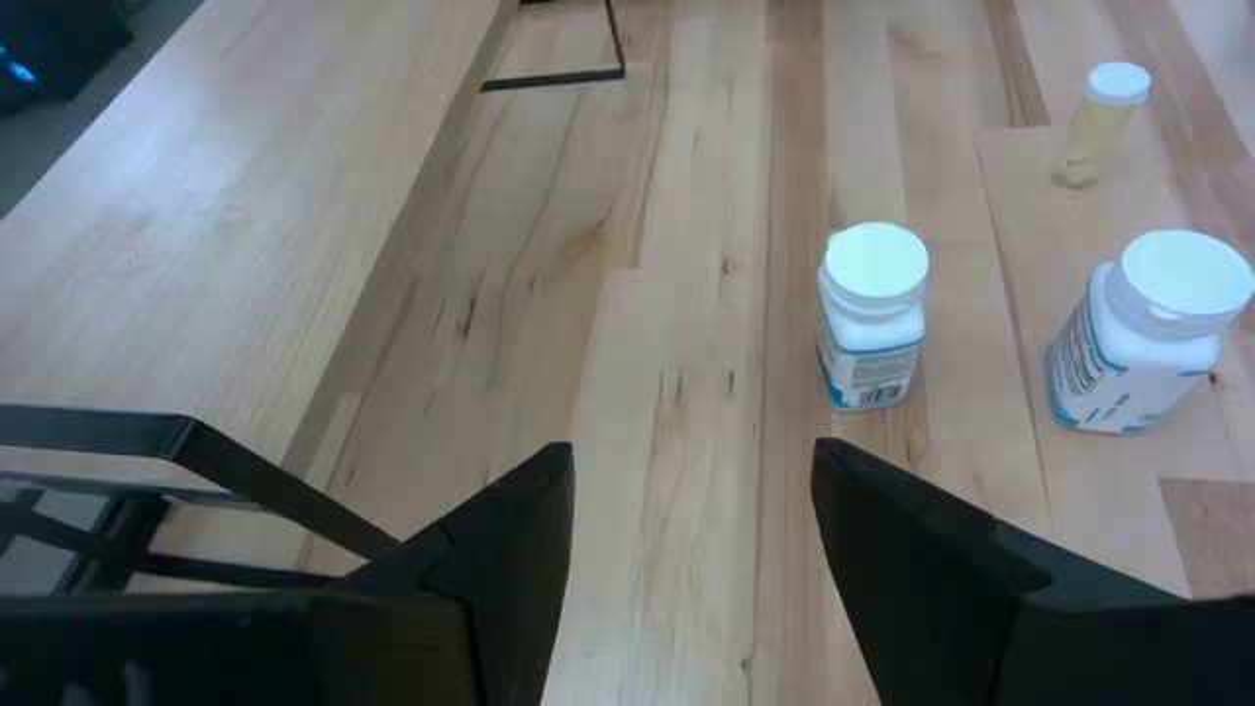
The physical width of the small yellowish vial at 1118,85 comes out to 2.6 cm.
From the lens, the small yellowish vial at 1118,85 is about 30.3 cm away.
